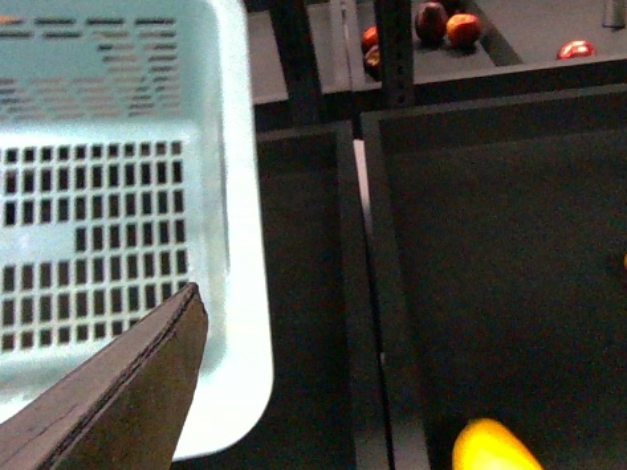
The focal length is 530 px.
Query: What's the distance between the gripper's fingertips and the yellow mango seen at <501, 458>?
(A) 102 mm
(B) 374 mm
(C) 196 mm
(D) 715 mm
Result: B
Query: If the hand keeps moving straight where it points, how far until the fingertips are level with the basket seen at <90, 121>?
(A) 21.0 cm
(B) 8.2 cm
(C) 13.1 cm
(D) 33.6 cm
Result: D
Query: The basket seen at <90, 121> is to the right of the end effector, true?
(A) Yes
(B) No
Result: B
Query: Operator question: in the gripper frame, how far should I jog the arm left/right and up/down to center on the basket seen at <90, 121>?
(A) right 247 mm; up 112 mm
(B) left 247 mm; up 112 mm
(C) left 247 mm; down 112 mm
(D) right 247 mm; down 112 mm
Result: C
